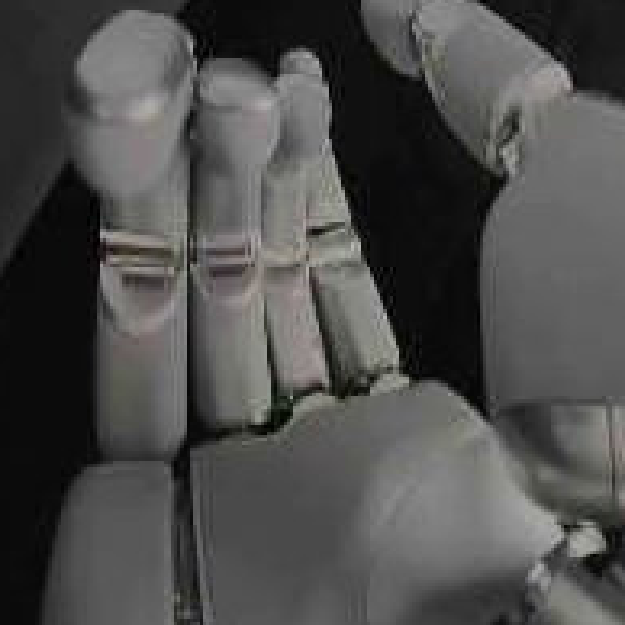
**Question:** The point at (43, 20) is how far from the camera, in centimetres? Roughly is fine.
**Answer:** 18 centimetres.

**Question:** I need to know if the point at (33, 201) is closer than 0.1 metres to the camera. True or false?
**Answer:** False.

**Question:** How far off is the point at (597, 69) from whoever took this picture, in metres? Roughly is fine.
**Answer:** 0.72 metres.

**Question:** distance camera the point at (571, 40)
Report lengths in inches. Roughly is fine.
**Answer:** 28 inches.

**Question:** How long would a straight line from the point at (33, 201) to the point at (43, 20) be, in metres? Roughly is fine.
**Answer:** 0.13 metres.

